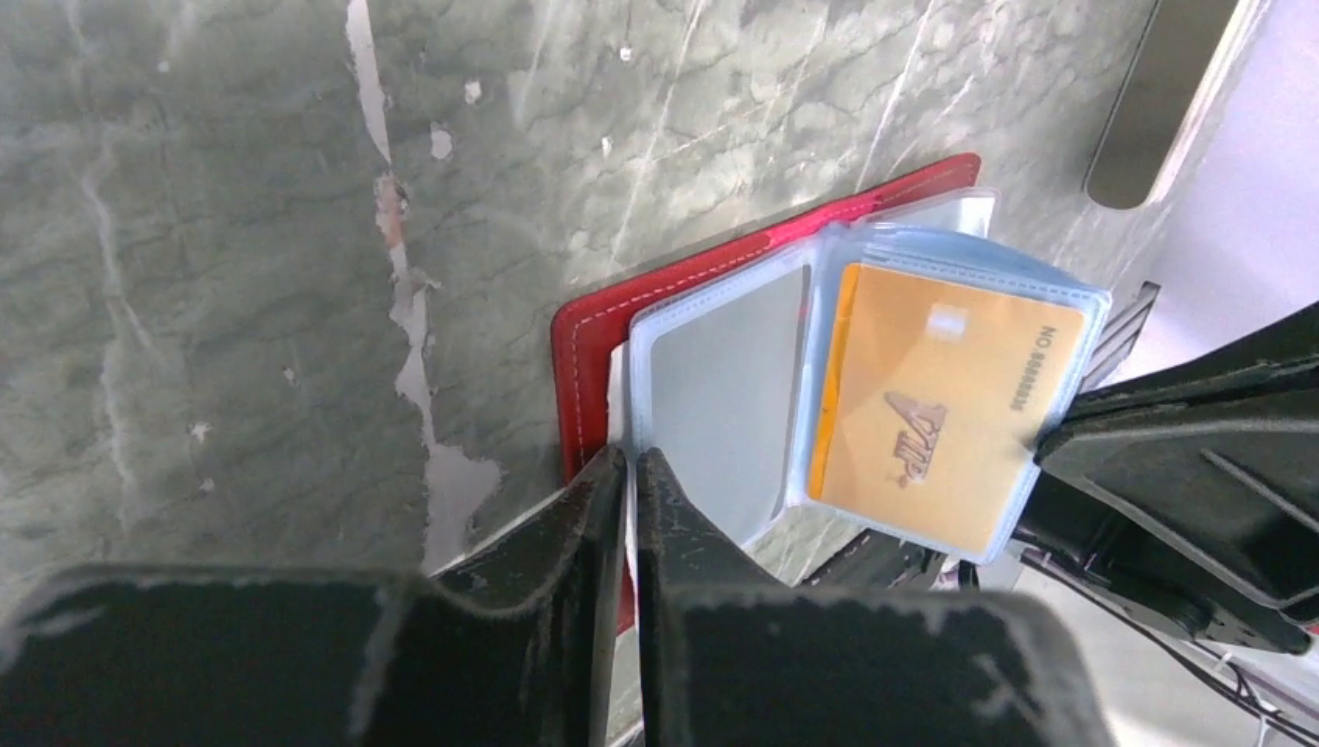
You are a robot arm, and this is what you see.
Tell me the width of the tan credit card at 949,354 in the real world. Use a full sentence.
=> The physical width of the tan credit card at 949,354 comes out to 2 in.
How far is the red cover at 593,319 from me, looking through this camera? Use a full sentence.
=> From the viewpoint of this photo, the red cover at 593,319 is 5 in away.
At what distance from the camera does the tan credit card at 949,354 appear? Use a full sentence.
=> The distance between the lens and the tan credit card at 949,354 is 7 in.
